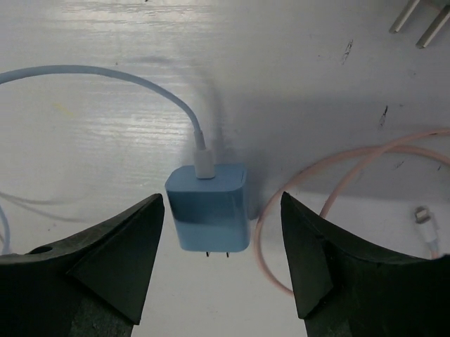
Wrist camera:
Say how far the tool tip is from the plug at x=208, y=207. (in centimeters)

1

